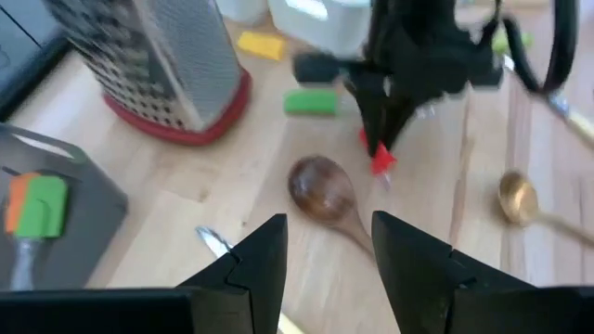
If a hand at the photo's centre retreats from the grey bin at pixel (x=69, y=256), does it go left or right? right
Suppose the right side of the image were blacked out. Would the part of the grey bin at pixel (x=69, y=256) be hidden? no
